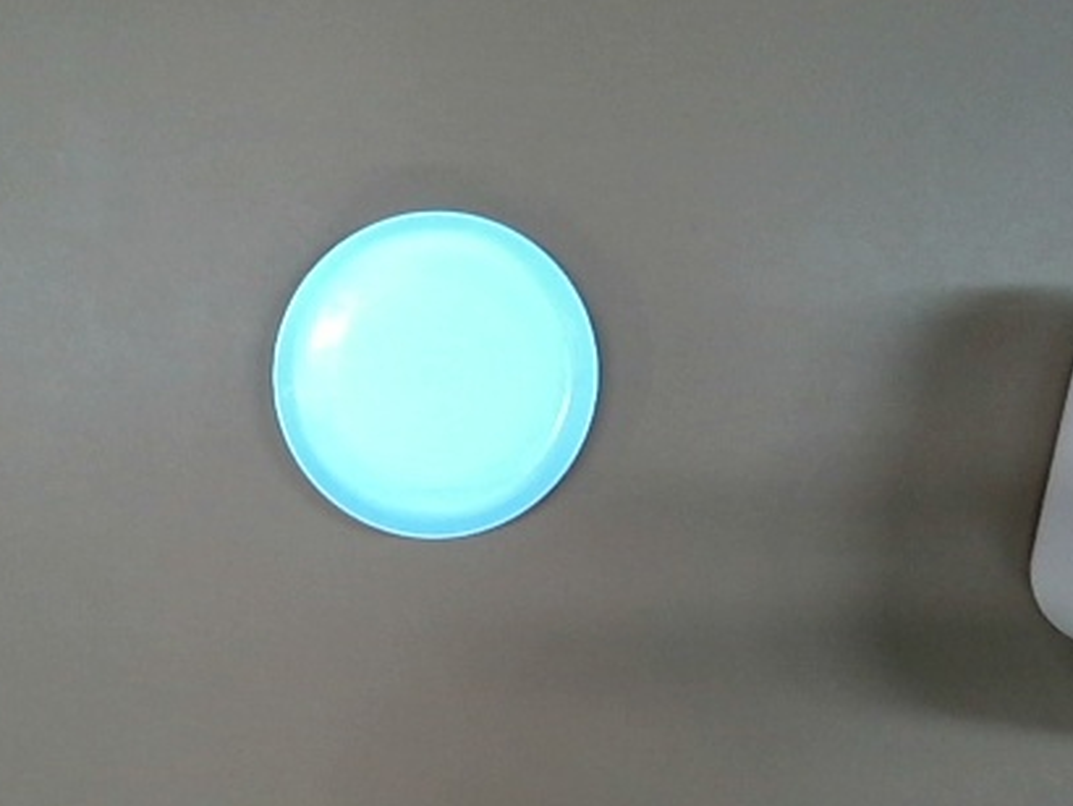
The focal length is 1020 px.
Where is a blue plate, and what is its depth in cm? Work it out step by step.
Location: (438, 375)
Endpoints: (273, 374), (600, 374)
Span in pixels = 600 - 273 = 327 px
Physical span ≈ 18.7 cm
Distance = focal length · physical span / span in pixels = 1020 · 18.7 / 327 = 58.3 cm
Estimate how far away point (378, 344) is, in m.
0.59
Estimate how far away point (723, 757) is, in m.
0.62
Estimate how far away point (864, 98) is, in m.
0.56
